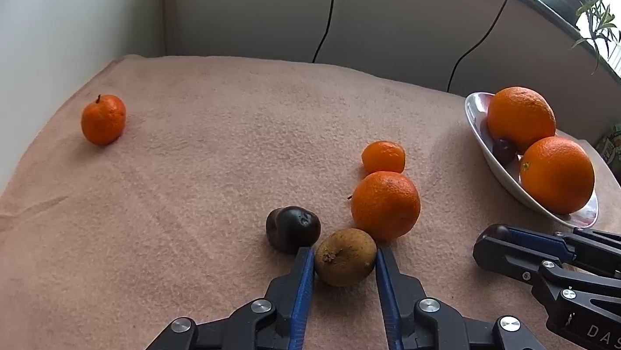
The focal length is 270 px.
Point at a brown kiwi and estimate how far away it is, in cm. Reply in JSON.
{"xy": [344, 258], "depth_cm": 11.3}
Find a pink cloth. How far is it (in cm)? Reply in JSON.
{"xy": [132, 235], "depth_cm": 11.0}
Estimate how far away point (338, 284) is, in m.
0.114
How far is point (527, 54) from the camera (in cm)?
39.4
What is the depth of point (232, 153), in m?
0.165
